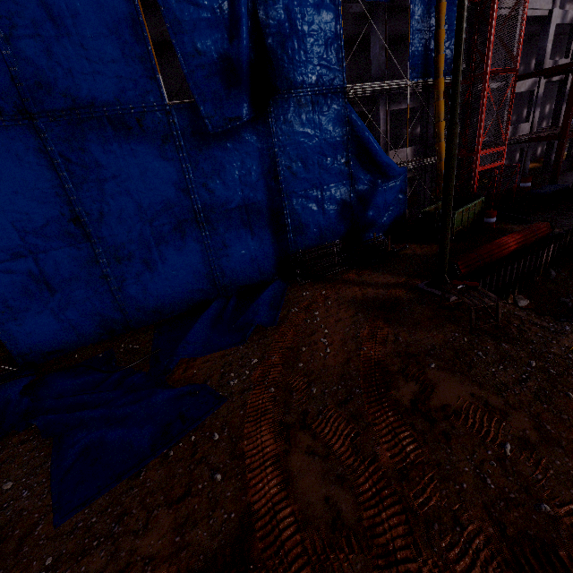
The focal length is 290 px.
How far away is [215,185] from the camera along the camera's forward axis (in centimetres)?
1195

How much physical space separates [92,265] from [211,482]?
355 inches

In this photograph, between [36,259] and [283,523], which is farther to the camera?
[36,259]

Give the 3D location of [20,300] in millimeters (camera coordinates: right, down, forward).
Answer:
(-9493, 495, 10211)

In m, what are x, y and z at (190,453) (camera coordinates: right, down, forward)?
(-2.21, 3.84, 6.59)

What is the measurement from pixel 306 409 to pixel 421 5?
18.5 meters

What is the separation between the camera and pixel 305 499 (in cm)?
543

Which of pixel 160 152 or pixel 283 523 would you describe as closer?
pixel 283 523

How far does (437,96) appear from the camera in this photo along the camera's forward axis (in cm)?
1497

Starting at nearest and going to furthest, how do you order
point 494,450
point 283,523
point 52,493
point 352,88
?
1. point 283,523
2. point 494,450
3. point 52,493
4. point 352,88

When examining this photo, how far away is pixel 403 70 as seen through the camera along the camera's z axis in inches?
822

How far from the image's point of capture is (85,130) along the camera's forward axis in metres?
9.56

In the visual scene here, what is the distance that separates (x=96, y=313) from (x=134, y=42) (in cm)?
970

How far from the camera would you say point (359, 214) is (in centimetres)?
1570

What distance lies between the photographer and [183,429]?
7.20 meters

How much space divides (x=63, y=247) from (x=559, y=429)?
14870 millimetres

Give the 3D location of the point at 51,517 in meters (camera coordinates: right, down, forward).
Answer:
(-4.74, 4.67, 5.78)

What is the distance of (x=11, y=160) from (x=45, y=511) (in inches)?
387

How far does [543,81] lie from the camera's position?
2192cm

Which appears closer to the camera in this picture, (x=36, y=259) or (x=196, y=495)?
(x=196, y=495)

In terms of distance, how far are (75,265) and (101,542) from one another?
8.86 m

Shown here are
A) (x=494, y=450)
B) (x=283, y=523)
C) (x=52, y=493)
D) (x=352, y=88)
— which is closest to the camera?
(x=283, y=523)

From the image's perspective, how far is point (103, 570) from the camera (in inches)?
191
